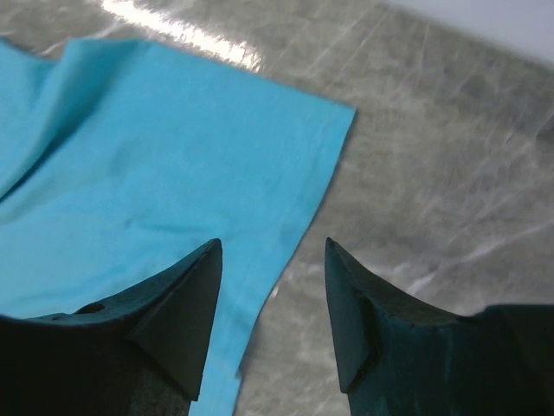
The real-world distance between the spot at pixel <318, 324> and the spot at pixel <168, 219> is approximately twelve centimetres.
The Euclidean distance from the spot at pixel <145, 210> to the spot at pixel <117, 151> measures four centimetres.
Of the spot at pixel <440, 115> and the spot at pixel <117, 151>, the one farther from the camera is the spot at pixel <117, 151>.
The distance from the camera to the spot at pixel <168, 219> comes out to twenty-two centimetres.
